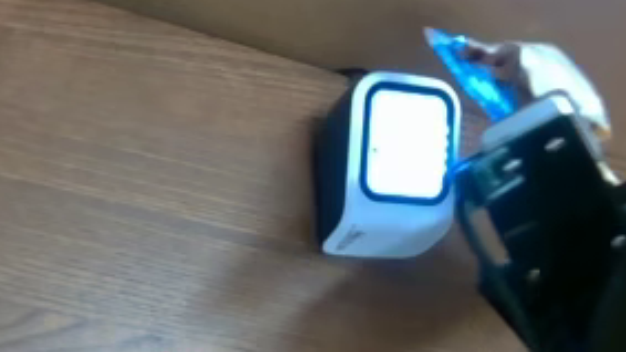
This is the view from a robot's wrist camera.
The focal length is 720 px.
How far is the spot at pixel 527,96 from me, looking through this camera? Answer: About 378 mm
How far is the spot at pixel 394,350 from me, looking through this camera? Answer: About 563 mm
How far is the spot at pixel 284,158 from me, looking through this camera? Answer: About 590 mm
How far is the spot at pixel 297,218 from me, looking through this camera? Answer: About 573 mm
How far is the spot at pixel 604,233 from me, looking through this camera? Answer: About 354 mm
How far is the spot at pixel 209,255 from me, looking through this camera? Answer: About 530 mm
